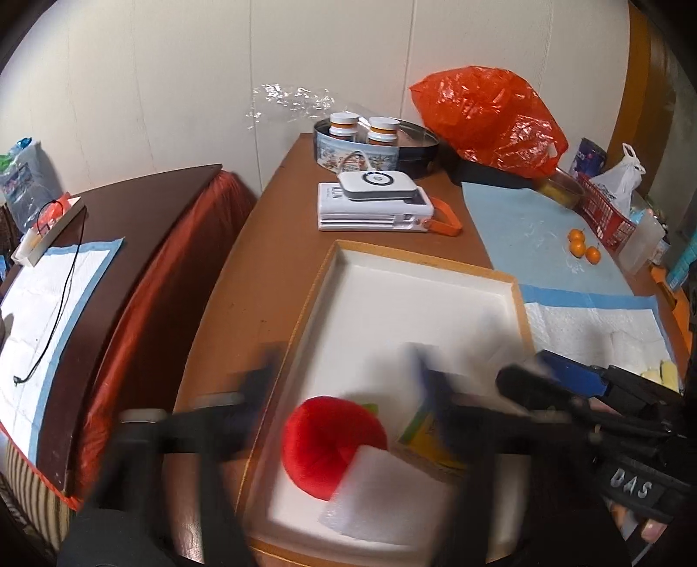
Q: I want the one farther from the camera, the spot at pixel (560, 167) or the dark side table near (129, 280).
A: spot at pixel (560, 167)
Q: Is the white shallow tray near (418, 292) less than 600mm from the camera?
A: yes
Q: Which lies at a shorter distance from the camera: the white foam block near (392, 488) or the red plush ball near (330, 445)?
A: white foam block
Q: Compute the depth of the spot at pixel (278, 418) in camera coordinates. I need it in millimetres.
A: 177
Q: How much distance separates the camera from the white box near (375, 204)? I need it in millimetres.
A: 316
